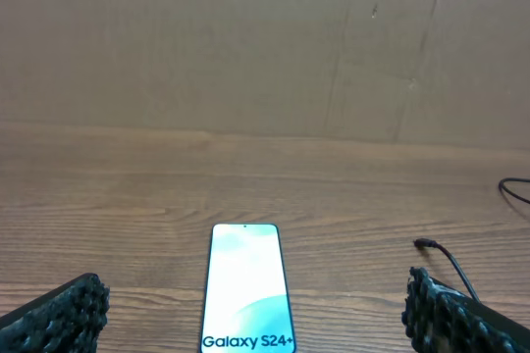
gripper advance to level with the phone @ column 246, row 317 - 11.6cm.
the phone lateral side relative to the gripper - Left.
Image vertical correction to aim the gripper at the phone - Down.
